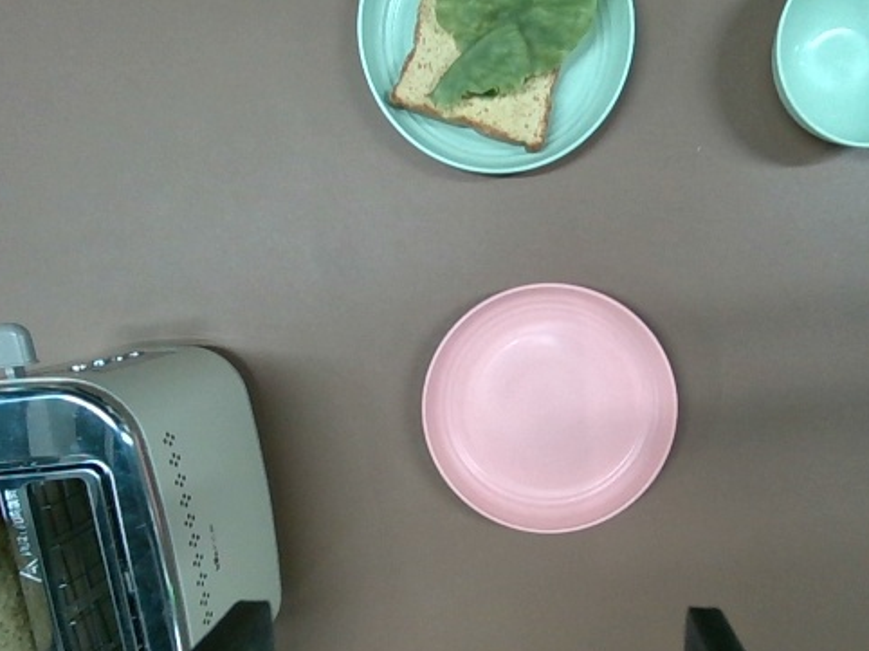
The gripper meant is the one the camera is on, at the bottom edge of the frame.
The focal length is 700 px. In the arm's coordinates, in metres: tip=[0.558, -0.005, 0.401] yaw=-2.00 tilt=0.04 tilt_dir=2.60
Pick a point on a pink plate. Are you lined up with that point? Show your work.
Pink plate: pixel (548, 390)
Where the gripper would land: (514, 394)
Gap right in the image ~ 0.027 m
Gap up in the image ~ 0.003 m
Image right, in the arm's axes = (cos(yaw), sin(yaw)) = (cos(-2.00), sin(-2.00)) = (-0.416, -0.909)
Image up, in the arm's axes = (-sin(yaw), cos(yaw)) = (0.909, -0.416)
Move = gap right * image right + gap up * image up = 0.027 * (-0.416, -0.909) + 0.003 * (0.909, -0.416) = (-0.009, -0.026) m
Goal = tip + move = (0.558, -0.005) + (-0.009, -0.026) = (0.549, -0.031) m
Distance to move = sqrt((-0.009)**2 + (-0.026)**2) = 0.028 m
Lined up (within 0.02 m)? 0.028 >= 0.02, so no
